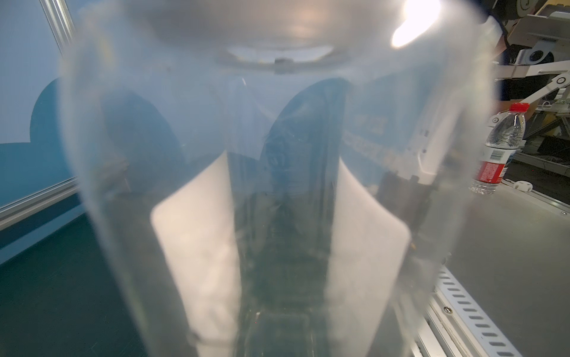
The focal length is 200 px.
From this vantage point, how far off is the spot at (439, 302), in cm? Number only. 29.6
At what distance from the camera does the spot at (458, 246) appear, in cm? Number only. 40.0
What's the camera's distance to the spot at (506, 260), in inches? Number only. 14.5
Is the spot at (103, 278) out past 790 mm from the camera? Nope
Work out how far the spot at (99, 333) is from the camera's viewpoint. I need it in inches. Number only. 10.2
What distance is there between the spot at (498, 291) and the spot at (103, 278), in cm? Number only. 64.3
